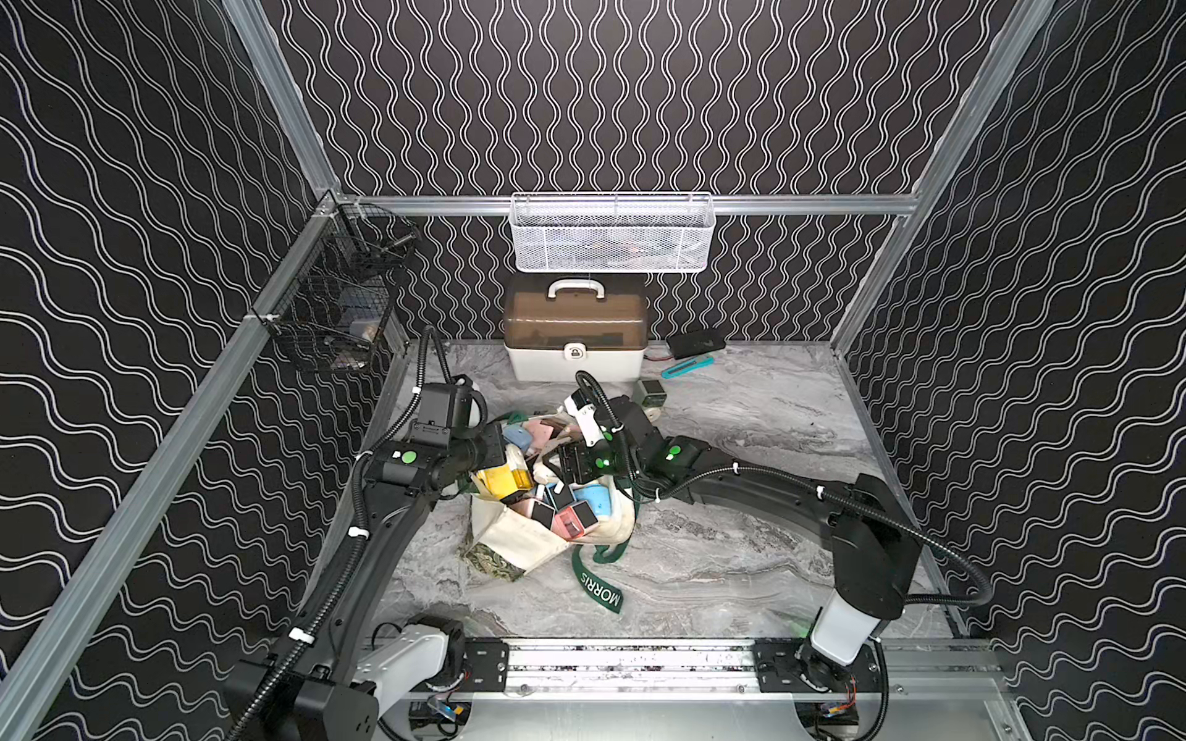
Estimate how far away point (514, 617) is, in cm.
81.3
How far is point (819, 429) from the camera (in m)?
1.059
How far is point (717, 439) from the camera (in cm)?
104.5
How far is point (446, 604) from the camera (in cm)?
82.6
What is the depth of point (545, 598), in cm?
83.2
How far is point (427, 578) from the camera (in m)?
0.853
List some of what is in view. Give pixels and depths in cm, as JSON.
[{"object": "teal utility knife", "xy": [693, 365], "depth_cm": 116.6}]
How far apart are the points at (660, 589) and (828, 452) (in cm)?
49.8
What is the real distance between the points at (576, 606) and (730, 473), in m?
0.440
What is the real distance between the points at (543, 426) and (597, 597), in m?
0.332
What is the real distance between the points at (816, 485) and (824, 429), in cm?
62.5
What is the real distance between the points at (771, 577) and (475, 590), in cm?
54.5
